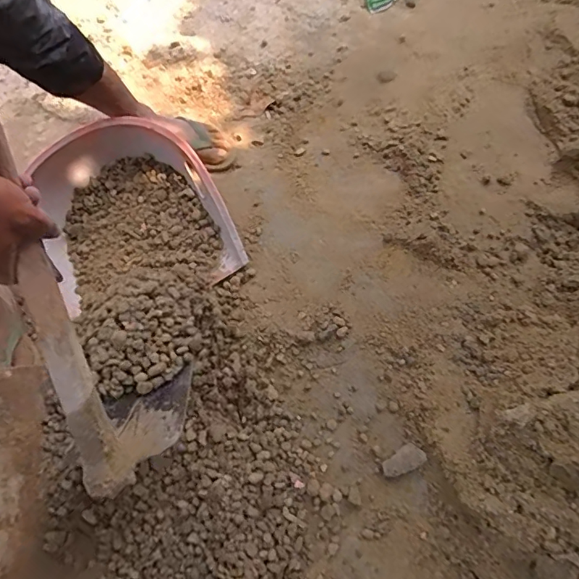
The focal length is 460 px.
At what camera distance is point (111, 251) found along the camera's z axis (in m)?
1.011

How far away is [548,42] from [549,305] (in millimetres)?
716

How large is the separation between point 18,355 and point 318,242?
65.7 centimetres

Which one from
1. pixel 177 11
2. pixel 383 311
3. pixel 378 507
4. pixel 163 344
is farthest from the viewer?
pixel 177 11

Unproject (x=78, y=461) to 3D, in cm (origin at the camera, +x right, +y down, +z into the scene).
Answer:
(-29.0, 23.6, 63.7)

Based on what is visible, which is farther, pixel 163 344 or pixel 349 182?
pixel 349 182

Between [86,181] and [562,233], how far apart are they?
3.460 feet

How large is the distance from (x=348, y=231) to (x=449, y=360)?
335mm

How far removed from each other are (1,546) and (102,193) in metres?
0.695

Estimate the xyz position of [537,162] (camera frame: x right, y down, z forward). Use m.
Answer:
(0.571, -0.292, 1.069)

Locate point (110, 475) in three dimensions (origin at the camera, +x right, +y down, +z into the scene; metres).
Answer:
(-0.225, 0.234, 0.583)

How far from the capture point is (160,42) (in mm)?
1181

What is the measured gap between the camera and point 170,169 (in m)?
1.031

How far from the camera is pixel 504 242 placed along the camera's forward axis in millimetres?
1002

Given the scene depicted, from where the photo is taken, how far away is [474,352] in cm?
91.7

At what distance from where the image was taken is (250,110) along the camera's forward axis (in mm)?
1116

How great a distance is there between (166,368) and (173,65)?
80.2 centimetres

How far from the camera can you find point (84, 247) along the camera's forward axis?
3.370ft

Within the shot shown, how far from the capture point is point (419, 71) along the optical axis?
115.4 cm

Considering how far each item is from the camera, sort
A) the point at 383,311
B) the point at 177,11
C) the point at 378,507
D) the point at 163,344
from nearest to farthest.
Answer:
the point at 163,344 < the point at 378,507 < the point at 383,311 < the point at 177,11

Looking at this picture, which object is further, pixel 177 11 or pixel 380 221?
pixel 177 11

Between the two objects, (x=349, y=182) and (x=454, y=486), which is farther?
(x=349, y=182)

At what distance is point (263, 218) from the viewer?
1016mm
